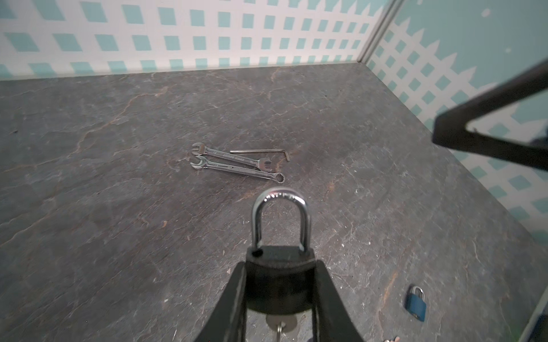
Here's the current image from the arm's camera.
Report the vector from the camera to the dark padlock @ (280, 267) as three numbers in cm, with axes x forward, y right, z up.
(8.4, 0.1, -4.2)
Find the silver shackle in the camera frame (x forward, y right, z up) and report its coordinates in cm.
(9.3, -0.1, -1.3)
